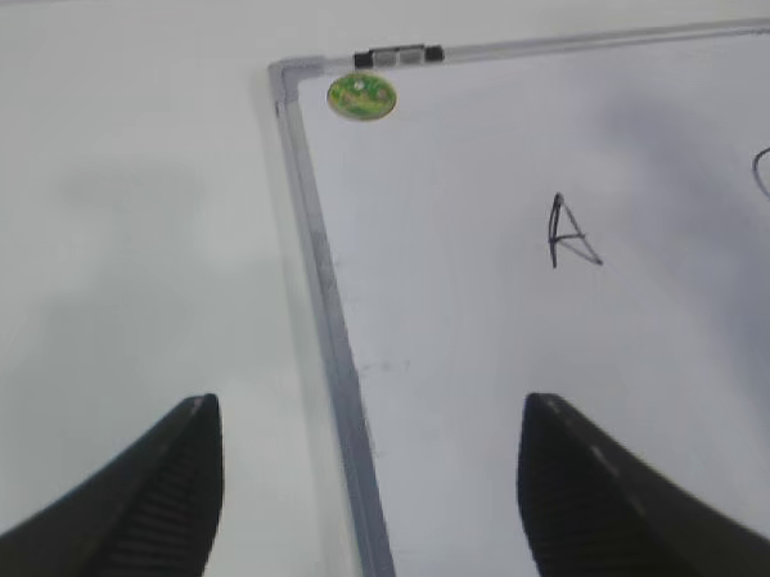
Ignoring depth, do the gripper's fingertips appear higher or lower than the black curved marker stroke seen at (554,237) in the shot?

Lower

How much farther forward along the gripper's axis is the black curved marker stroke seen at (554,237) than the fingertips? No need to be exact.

About 32 centimeters

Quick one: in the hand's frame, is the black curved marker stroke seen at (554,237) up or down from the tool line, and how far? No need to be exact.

Down by 6 centimeters

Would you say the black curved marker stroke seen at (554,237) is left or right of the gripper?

Right

